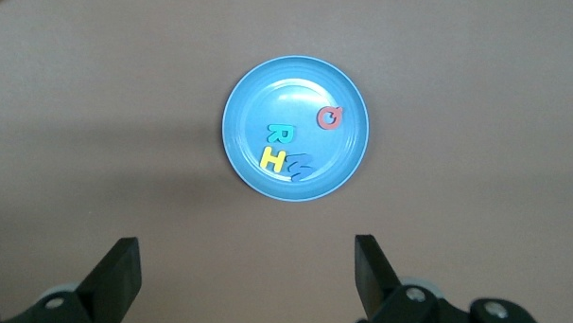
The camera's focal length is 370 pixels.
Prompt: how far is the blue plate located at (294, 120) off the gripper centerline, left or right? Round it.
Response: 4 cm to the right

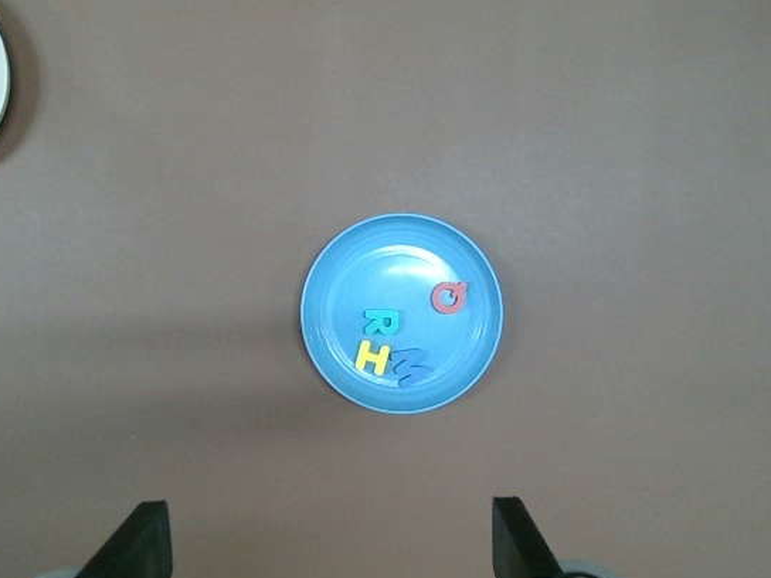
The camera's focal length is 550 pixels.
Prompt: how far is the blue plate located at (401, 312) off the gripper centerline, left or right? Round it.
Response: 5 cm to the right

